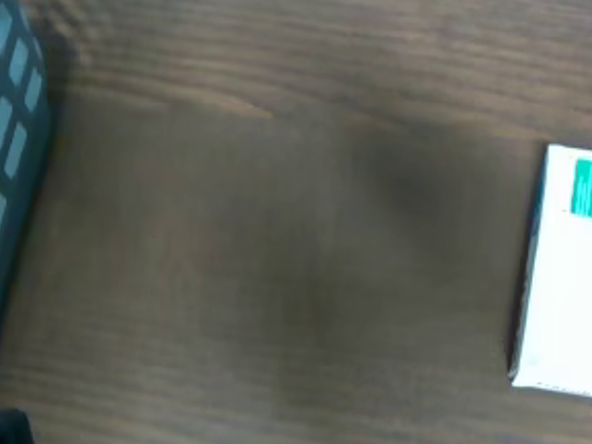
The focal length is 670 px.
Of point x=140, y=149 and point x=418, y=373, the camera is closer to point x=418, y=373.
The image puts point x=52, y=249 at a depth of 0.355 m.
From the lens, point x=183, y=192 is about 0.363 m away.
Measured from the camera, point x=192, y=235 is 0.353 m away.
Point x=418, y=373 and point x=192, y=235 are 0.135 m apart.
